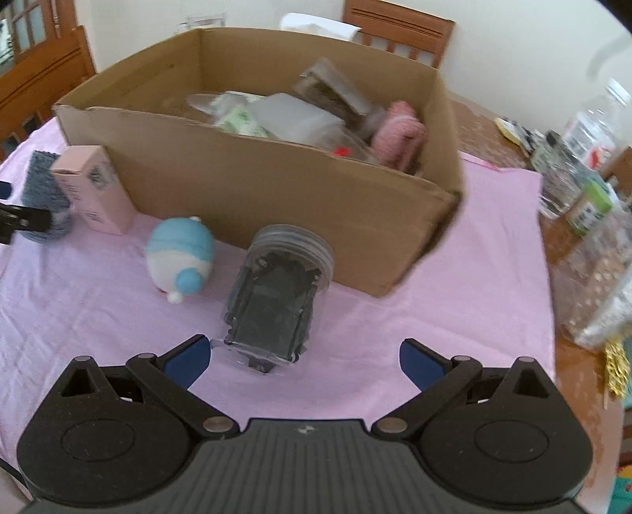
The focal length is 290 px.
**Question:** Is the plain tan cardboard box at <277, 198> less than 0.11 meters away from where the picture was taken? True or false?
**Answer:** False

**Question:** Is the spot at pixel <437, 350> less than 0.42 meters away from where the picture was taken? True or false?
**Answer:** True

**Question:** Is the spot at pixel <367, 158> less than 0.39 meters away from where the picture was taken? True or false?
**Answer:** True

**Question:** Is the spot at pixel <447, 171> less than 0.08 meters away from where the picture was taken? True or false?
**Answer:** False

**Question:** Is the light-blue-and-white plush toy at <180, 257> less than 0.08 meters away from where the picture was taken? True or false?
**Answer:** False

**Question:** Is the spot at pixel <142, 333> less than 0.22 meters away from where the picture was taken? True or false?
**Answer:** True

